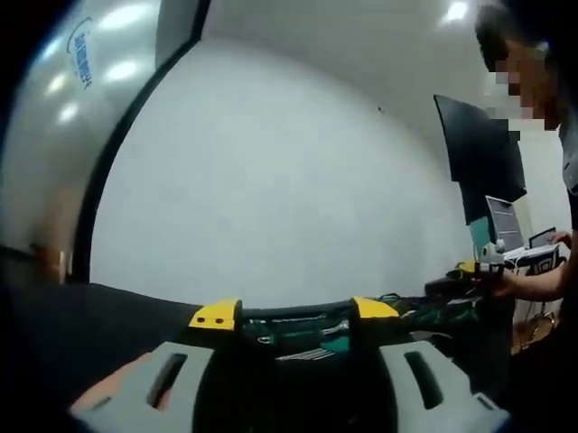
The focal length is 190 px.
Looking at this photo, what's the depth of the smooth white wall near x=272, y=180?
769 mm
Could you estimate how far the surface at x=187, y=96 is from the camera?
674 mm
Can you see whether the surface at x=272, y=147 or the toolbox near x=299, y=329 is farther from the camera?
The surface at x=272, y=147
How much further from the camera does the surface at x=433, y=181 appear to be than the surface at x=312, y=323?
1295 mm
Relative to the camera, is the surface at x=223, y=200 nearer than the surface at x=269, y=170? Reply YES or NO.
YES
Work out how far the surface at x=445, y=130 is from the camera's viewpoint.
485 mm
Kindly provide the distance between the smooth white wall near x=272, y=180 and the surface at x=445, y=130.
732 mm
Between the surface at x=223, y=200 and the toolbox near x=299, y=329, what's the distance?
523 mm
